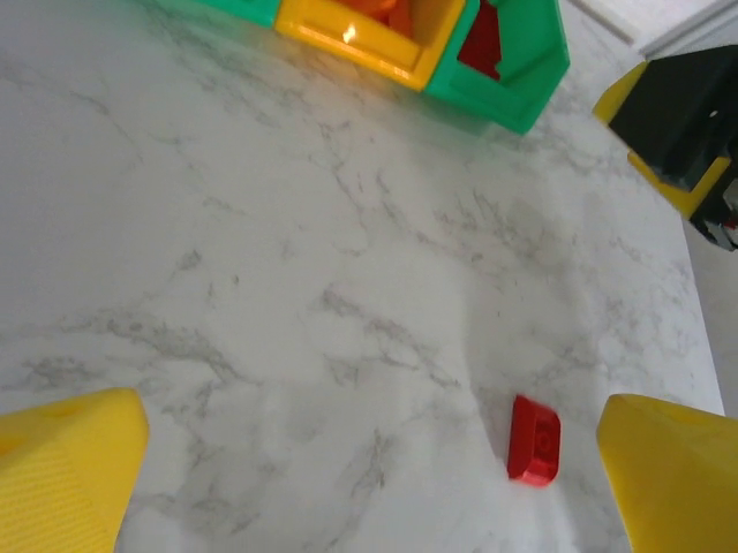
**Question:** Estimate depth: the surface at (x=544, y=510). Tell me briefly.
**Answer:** It's 13.6 inches away.

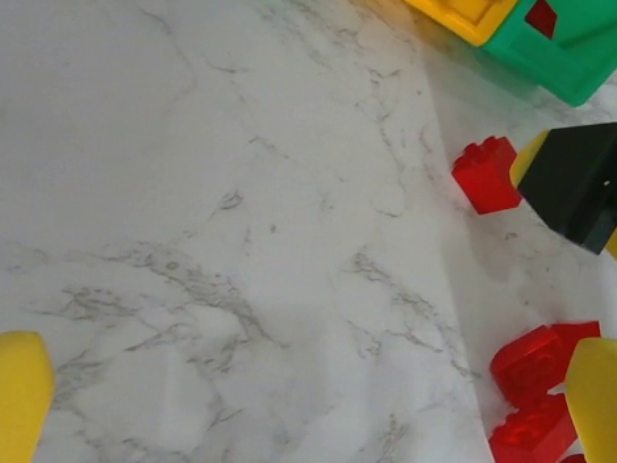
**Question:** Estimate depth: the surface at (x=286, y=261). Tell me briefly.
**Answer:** It's 10.7 inches away.

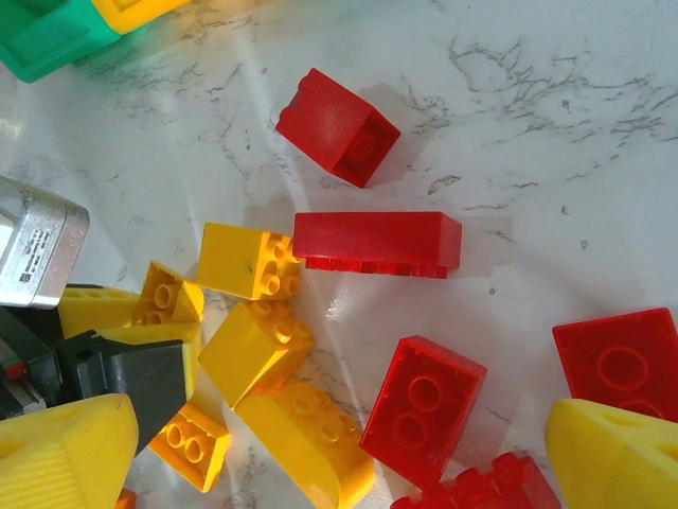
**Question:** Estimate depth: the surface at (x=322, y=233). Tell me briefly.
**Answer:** It's 6.7 inches away.

